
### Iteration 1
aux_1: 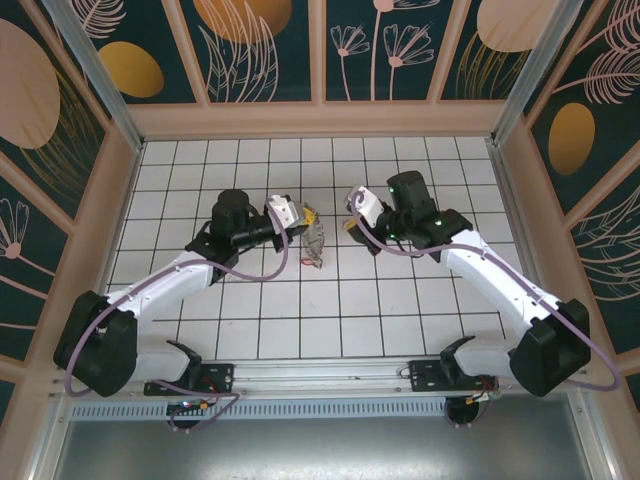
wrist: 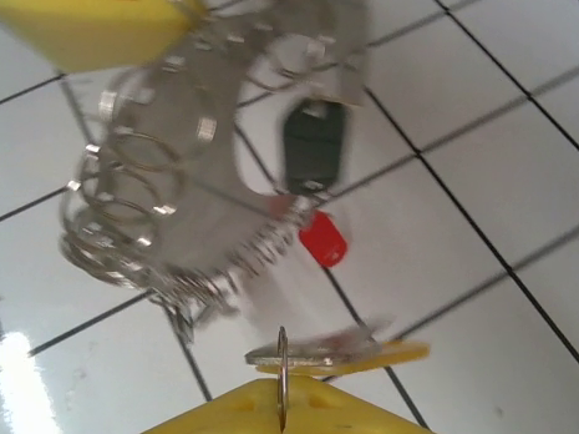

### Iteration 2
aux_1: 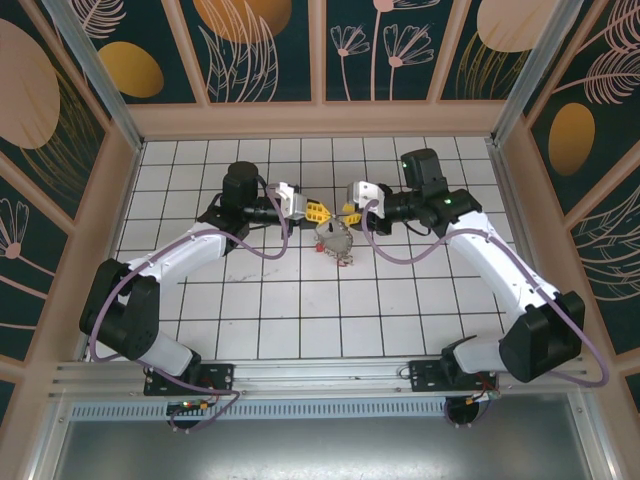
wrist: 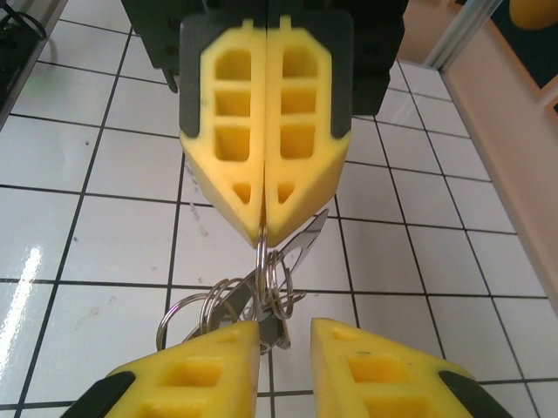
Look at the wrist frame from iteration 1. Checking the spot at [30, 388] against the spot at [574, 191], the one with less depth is the spot at [30, 388].
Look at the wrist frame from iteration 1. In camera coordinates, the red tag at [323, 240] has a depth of 317 mm.
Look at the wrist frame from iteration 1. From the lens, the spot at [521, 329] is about 297 mm away.
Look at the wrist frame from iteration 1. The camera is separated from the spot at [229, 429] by 70 mm.
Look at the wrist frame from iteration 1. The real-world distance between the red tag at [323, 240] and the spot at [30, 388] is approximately 199 mm.
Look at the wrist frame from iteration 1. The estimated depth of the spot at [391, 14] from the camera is 407 mm.
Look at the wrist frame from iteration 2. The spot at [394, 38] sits 132 mm from the camera.
